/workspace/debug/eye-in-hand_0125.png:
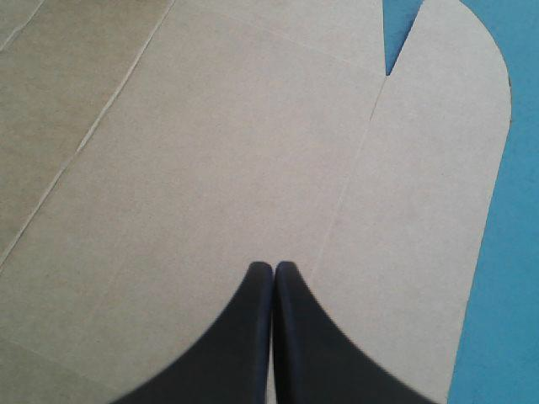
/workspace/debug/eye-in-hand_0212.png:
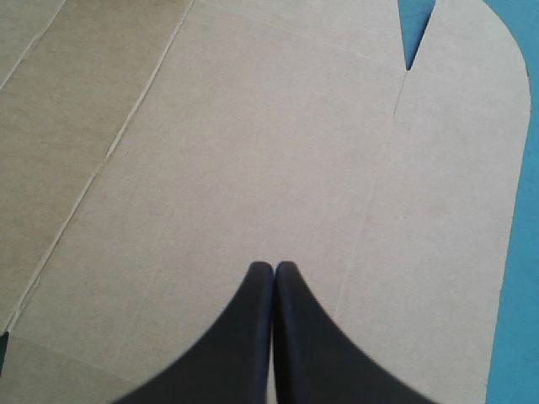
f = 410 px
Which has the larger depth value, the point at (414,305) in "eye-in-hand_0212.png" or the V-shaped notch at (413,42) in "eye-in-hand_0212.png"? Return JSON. {"result": "V-shaped notch at (413,42) in \"eye-in-hand_0212.png\""}
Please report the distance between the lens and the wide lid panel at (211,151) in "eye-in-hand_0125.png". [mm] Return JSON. {"result_mm": 301}
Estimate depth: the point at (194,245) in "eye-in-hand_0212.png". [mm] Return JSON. {"result_mm": 277}
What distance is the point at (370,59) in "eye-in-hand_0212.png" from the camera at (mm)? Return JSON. {"result_mm": 340}
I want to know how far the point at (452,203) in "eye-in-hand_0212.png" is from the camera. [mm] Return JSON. {"result_mm": 300}
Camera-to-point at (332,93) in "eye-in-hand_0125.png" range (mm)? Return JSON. {"result_mm": 326}
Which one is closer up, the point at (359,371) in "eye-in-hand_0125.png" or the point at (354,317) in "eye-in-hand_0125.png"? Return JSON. {"result": "point at (359,371) in \"eye-in-hand_0125.png\""}
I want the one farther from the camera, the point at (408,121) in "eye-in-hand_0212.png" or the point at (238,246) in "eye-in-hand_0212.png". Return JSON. {"result": "point at (408,121) in \"eye-in-hand_0212.png\""}
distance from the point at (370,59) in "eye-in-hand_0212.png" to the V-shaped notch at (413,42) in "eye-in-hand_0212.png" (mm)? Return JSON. {"result_mm": 41}
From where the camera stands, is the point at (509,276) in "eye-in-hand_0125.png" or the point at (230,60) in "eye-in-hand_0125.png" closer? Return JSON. {"result": "point at (509,276) in \"eye-in-hand_0125.png\""}
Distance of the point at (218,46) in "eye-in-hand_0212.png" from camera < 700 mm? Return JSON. {"result": true}
